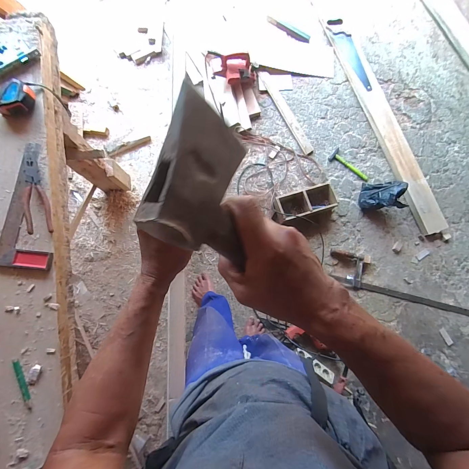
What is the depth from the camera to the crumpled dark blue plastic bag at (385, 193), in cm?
130.5
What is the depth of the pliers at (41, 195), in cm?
60.8
